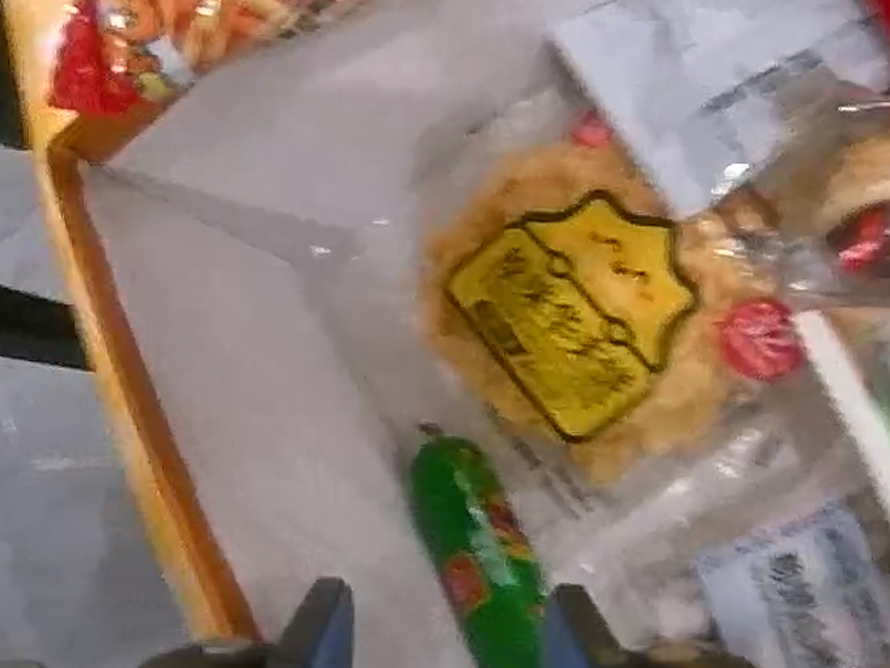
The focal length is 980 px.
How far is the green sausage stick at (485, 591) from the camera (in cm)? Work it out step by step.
Physical span ≈ 2.5 cm
Edge pixels: (450, 607), (541, 568)
Span in pixels = √((541 - 450)² + (607 - 568)²) = 99 px
Depth = focal length · physical span / span in pixels = 980 · 2.5 / 99 = 24.7 cm
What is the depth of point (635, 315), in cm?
22.9
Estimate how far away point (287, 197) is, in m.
0.250
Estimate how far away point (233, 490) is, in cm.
21.0
